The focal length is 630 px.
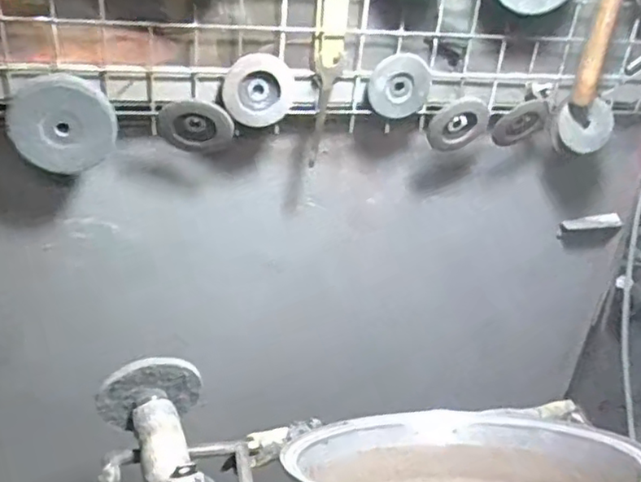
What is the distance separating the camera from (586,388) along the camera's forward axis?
116.1 centimetres

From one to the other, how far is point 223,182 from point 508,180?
1.480 feet

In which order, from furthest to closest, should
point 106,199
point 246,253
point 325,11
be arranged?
point 246,253 > point 106,199 > point 325,11

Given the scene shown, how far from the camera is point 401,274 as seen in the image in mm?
1088

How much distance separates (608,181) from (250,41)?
0.611 m

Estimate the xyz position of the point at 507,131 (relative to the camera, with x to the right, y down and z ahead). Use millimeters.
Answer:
(274, -161, 925)

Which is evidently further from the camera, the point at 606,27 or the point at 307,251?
the point at 307,251

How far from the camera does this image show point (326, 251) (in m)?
1.041

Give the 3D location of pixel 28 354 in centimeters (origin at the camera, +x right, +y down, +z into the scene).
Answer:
(-44.5, 17.3, 96.3)

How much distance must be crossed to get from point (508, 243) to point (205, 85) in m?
0.588

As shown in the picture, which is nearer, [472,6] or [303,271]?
[472,6]

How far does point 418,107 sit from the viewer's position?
0.873m

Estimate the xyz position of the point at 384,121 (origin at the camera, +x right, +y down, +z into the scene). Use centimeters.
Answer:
(8.9, -16.6, 87.7)

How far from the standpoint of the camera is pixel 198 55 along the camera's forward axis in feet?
2.537

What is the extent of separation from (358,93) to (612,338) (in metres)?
0.651

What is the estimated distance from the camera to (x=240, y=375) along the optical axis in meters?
1.123

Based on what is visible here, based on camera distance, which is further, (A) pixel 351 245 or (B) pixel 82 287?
(A) pixel 351 245

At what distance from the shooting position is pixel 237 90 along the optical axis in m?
0.803

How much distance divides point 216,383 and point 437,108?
23.88 inches

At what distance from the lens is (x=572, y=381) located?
1172 millimetres

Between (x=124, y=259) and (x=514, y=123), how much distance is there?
61.2cm

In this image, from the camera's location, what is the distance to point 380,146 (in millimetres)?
918

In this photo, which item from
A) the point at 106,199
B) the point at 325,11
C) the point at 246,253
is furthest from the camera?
the point at 246,253
